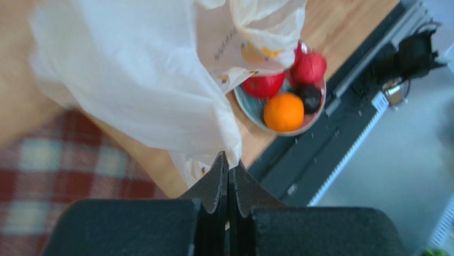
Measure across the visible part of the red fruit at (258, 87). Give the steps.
Physical size ≈ 7.3 cm
Endpoints: (243, 89), (282, 84)
Size in the image = √((282 - 243)² + (89 - 84)²) = 39 px
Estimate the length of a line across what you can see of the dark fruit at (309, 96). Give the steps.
Physical size ≈ 5.5 cm
Endpoints: (304, 85), (316, 110)
Size in the image = √((316 - 304)² + (110 - 85)²) = 28 px
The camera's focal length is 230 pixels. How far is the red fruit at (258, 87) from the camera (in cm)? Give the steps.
Distance = focal length · physical size / size in the image = 230 · 7.3 / 39 = 43.1 cm
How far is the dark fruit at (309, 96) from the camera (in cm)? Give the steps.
Distance = focal length · physical size / size in the image = 230 · 5.5 / 28 = 45.2 cm
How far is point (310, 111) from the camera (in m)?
0.45
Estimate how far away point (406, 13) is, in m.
0.67
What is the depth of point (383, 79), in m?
0.56
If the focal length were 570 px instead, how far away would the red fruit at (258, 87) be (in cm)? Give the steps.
Distance = focal length · physical size / size in the image = 570 · 7.3 / 39 = 106.7 cm
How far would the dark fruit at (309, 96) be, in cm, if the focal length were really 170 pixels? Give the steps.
Distance = focal length · physical size / size in the image = 170 · 5.5 / 28 = 33.4 cm
